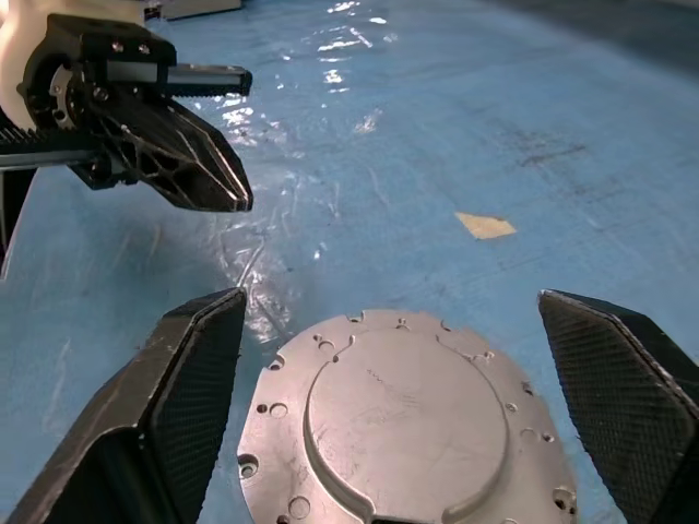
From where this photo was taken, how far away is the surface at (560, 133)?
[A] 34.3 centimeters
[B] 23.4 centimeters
[A]

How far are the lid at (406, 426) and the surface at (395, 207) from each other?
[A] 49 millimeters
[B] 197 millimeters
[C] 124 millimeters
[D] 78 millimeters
[B]

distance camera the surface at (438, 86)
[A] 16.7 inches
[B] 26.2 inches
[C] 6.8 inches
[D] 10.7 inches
[A]

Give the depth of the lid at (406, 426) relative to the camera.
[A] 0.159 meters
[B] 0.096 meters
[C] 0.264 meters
[B]

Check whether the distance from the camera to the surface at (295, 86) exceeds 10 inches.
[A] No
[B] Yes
[B]

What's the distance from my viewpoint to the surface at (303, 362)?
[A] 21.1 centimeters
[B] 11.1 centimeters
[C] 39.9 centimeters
[B]

